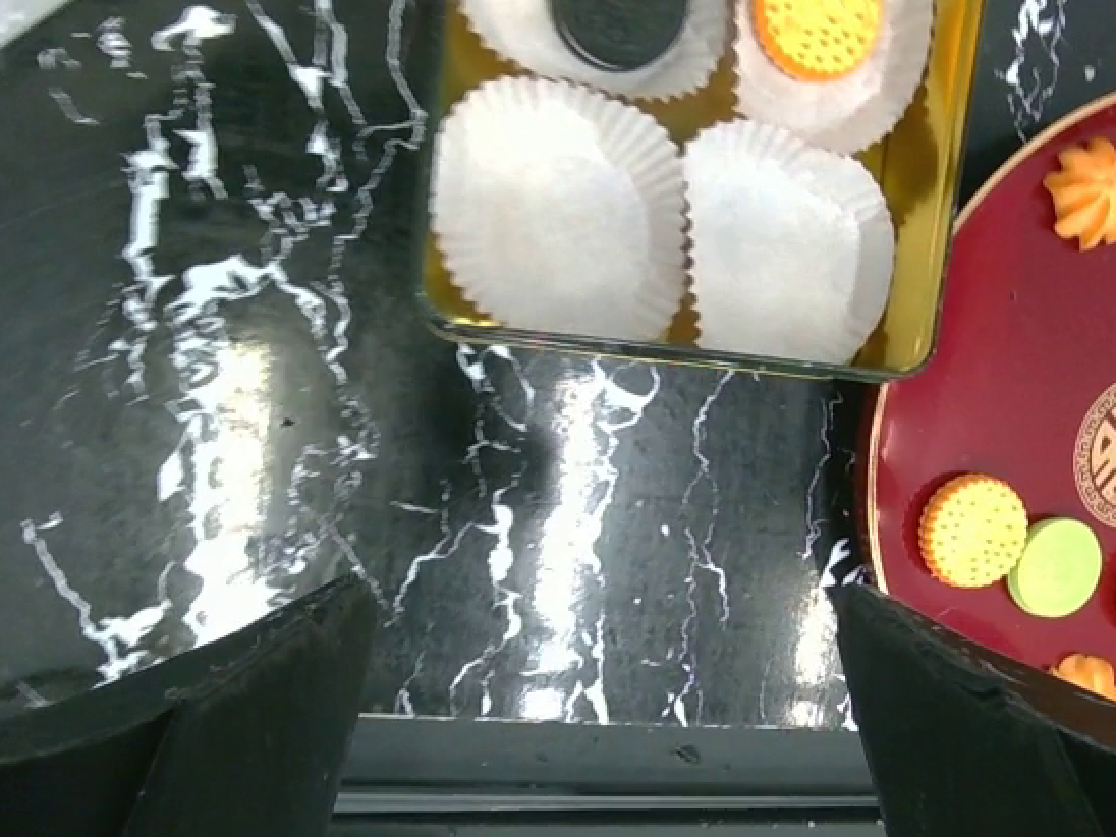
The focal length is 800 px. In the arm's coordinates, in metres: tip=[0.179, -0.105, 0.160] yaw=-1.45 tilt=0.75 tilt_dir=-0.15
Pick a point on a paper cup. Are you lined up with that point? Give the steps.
Paper cup: at (561, 182)
Where the gripper would land if lowered straight down: (512, 487)
Offset right in the image ≈ 0.016 m
Offset up in the image ≈ 0.108 m
Image right, in the arm's axes = (cos(yaw), sin(yaw)) = (cos(-1.45), sin(-1.45)) = (0.121, -0.993)
Image up, in the arm's axes = (-sin(yaw), cos(yaw)) = (0.993, 0.121)
Move = offset right × image right + offset up × image up = 0.016 × (0.121, -0.993) + 0.108 × (0.993, 0.121) = (0.109, -0.003) m
New position = tip + move = (0.179, -0.105) + (0.109, -0.003) = (0.288, -0.108) m
Length of the move = √(0.109² + (-0.003)²) = 0.109 m
Lined up (within 0.02 m)? 0.109 ≥ 0.02, so no
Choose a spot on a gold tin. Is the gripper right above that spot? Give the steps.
Gold tin: at (917, 157)
Where the gripper would land if lowered straight down: (512, 487)
Offset right in the image ≈ 0.143 m
Offset up in the image ≈ 0.122 m
Image right, in the arm's axes = (cos(yaw), sin(yaw)) = (cos(-1.45), sin(-1.45)) = (0.121, -0.993)
Image up, in the arm's axes = (-sin(yaw), cos(yaw)) = (0.993, 0.121)
Move = offset right × image right + offset up × image up = 0.143 × (0.121, -0.993) + 0.122 × (0.993, 0.121) = (0.138, -0.127) m
New position = tip + move = (0.179, -0.105) + (0.138, -0.127) = (0.317, -0.232) m
Length of the move = √(0.138² + (-0.127)²) = 0.188 m
Lined up (within 0.02 m)? 0.188 ≥ 0.02, so no
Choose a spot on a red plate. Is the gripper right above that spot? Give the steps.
Red plate: at (1045, 371)
Where the gripper would land if lowered straight down: (512, 487)
Offset right in the image ≈ 0.228 m
Offset up in the image ≈ 0.047 m
Image right, in the arm's axes = (cos(yaw), sin(yaw)) = (cos(-1.45), sin(-1.45)) = (0.121, -0.993)
Image up, in the arm's axes = (-sin(yaw), cos(yaw)) = (0.993, 0.121)
Move = offset right × image right + offset up × image up = 0.228 × (0.121, -0.993) + 0.047 × (0.993, 0.121) = (0.074, -0.221) m
New position = tip + move = (0.179, -0.105) + (0.074, -0.221) = (0.253, -0.326) m
Length of the move = √(0.074² + (-0.221)²) = 0.233 m
Lined up (within 0.02 m)? 0.233 ≥ 0.02, so no
